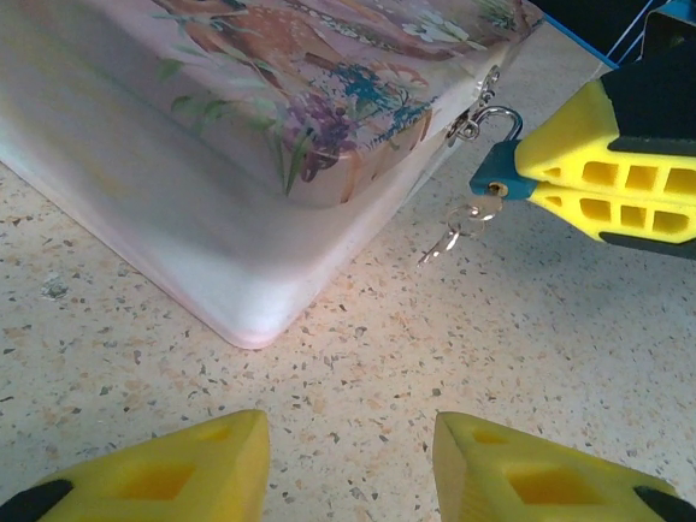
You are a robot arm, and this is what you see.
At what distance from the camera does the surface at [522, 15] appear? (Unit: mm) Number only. 242
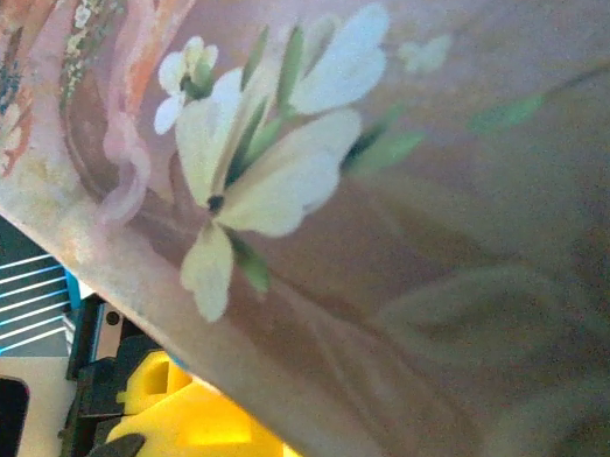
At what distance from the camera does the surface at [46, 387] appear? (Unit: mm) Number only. 163
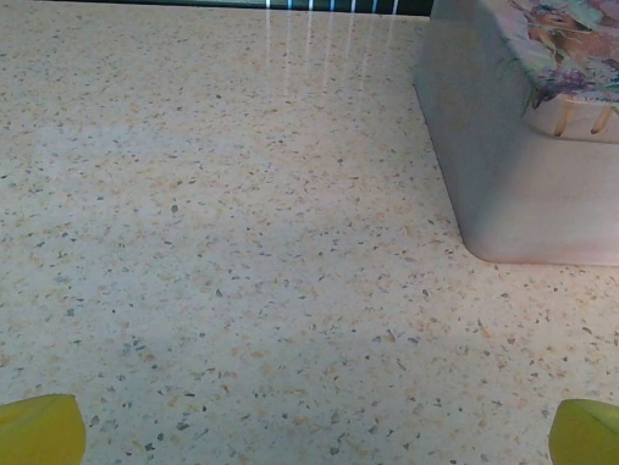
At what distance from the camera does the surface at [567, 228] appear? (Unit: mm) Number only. 210
